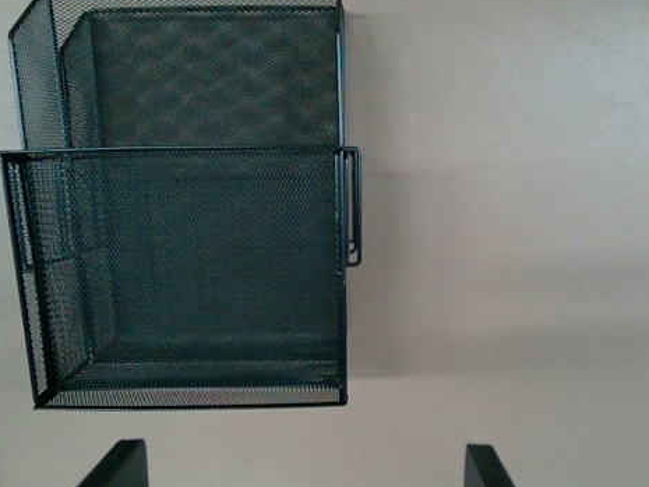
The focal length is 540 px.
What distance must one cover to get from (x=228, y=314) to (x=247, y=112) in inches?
8.02

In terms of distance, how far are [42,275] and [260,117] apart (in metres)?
0.241

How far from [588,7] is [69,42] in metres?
0.479

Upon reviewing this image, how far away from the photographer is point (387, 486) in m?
0.591

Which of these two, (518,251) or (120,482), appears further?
(518,251)

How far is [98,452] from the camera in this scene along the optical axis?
0.597m

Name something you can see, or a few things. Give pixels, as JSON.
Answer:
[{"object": "black wire-mesh basket", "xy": [183, 197]}]

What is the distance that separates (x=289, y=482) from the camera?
59.4 cm

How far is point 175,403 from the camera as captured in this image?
420 millimetres

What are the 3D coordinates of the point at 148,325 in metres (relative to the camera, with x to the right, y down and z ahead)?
(-0.181, 0.085, 0.563)

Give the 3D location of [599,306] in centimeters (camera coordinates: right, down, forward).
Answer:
(28.9, 6.6, 55.2)

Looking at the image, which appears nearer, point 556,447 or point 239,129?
point 239,129

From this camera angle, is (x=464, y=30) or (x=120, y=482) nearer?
(x=120, y=482)

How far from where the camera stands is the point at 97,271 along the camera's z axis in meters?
0.533

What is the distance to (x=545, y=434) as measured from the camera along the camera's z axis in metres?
0.576

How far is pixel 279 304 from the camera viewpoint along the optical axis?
0.553 metres

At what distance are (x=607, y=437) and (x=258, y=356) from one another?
15.46 inches

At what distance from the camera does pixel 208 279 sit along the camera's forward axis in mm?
552
